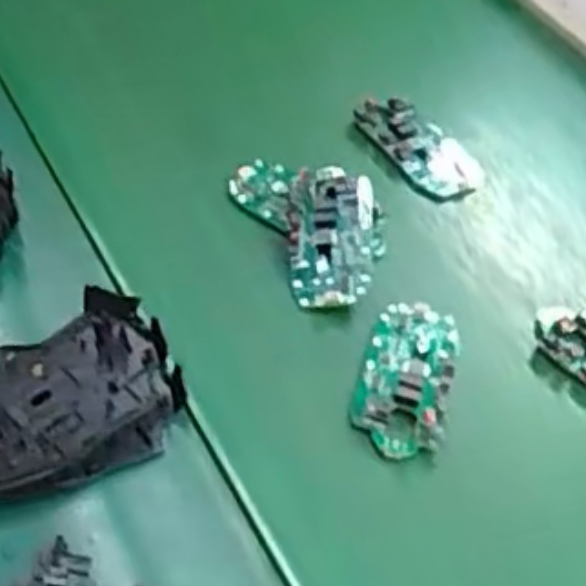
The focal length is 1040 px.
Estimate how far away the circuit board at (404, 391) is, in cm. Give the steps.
Edge pixels: (421, 302), (388, 459)
Real span ≈ 8.2 cm
Span in pixels = √((421 - 388)² + (459 - 302)²) = 160 px
Depth = focal length × real span / span in pixels = 1040 × 8.2 / 160 = 53.3 cm
